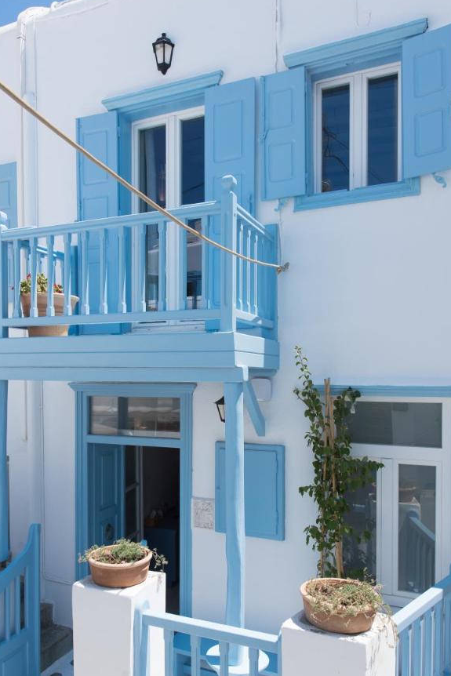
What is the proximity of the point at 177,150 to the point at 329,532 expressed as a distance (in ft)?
12.4

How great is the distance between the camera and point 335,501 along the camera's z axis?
15.5ft

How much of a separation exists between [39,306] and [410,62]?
11.5 ft

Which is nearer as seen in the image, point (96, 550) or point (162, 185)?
point (96, 550)

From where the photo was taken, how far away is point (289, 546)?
5.05 m

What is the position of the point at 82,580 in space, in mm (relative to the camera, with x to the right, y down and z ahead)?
(-880, 1498, 3563)

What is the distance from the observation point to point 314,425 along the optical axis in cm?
492

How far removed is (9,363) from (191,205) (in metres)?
2.09

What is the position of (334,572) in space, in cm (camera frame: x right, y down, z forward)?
(89, 191, 481)

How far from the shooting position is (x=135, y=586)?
3.54 meters

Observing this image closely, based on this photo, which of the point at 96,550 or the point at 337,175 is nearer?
the point at 96,550

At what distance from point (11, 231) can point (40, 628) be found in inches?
142

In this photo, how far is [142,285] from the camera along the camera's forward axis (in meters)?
4.61

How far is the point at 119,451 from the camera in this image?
6509 millimetres

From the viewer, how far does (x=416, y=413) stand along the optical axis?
4824mm

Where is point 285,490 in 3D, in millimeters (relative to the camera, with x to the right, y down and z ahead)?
(511, 1313, 5099)

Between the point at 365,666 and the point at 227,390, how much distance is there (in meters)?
2.00

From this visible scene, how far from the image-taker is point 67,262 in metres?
4.74

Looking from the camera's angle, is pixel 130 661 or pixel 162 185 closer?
pixel 130 661

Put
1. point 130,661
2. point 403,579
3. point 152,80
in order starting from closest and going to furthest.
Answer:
1. point 130,661
2. point 403,579
3. point 152,80

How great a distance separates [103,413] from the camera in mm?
6044

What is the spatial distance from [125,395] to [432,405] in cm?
281

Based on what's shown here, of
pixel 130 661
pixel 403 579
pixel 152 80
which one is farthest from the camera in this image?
pixel 152 80
